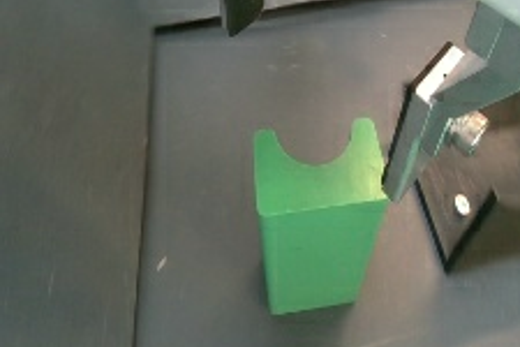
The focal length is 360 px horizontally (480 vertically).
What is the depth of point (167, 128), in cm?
30.3
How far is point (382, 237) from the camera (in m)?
0.259
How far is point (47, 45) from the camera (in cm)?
24.8
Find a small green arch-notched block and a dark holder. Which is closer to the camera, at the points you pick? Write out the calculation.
Small green arch-notched block: pixel (320, 223), depth: about 16.4 cm
Dark holder: pixel (516, 209), depth: about 19.7 cm
Compare the depths: 16.4 < 19.7
Answer: small green arch-notched block
